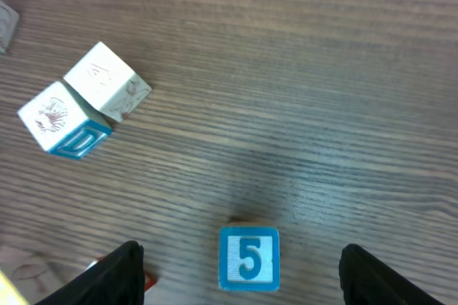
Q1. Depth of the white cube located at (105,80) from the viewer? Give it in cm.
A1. 16.4 cm

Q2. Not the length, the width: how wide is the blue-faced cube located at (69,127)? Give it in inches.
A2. 1.3 in

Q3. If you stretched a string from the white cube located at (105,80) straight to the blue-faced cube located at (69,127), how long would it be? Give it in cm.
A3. 3.3 cm

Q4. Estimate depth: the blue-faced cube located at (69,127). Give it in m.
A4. 0.160 m

